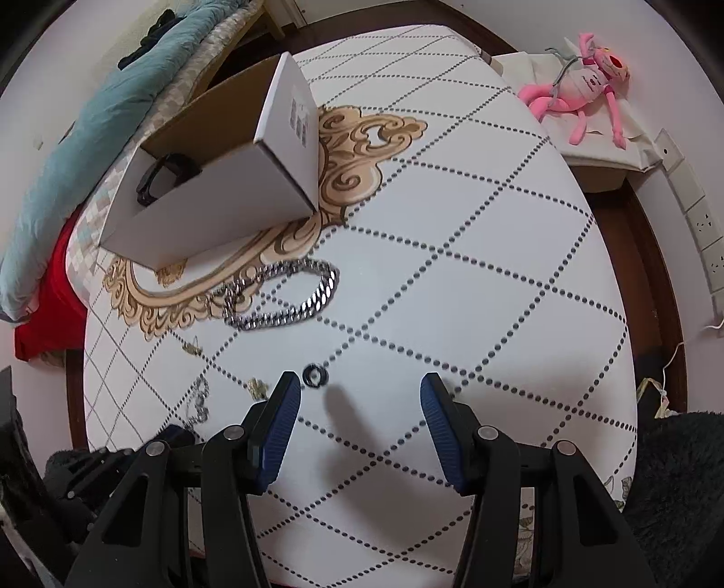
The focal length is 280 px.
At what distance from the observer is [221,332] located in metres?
0.17

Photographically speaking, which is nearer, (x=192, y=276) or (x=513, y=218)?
(x=513, y=218)

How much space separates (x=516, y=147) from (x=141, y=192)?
0.29 metres

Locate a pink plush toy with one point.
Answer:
[584,91]

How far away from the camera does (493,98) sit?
0.16 meters

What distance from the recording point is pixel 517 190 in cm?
13.9

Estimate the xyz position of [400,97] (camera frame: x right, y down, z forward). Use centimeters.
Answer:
(3.3, -17.2, 18.1)

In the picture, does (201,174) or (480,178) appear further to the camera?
(480,178)

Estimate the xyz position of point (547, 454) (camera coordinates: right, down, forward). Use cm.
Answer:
(5.8, 4.5, 6.3)

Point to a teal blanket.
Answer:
[90, 118]

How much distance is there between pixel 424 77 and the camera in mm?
182

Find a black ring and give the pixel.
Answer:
(315, 376)

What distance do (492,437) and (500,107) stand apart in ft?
0.73

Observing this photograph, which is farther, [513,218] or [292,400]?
[513,218]

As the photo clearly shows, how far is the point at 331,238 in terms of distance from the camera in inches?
6.48

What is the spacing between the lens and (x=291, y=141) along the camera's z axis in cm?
13.5

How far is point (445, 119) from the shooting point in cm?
16.4

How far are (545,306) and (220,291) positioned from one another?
204mm

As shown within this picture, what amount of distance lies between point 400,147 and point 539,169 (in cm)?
9.5

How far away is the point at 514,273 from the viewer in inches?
5.15

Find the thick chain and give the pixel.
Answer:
[282,294]
